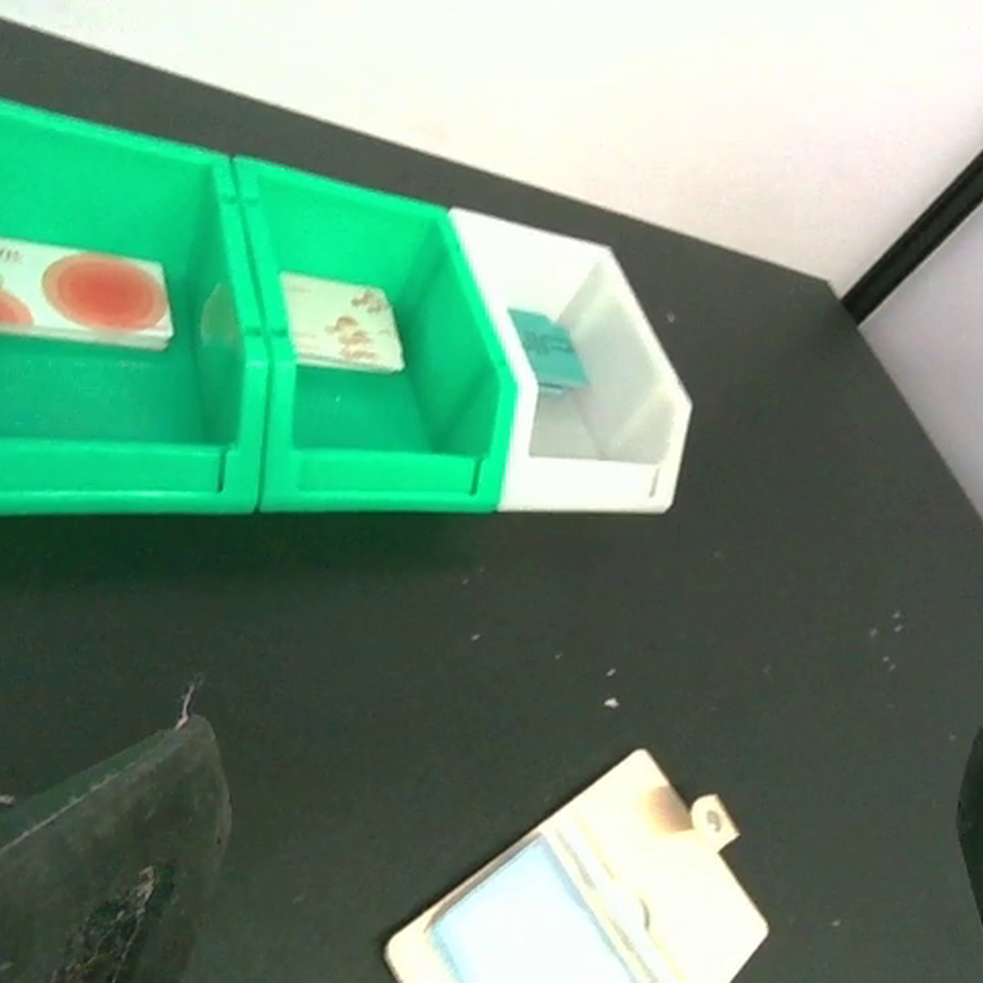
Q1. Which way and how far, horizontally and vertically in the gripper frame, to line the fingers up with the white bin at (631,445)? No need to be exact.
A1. right: 2 cm and down: 12 cm

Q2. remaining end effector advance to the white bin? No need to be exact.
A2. 40 cm

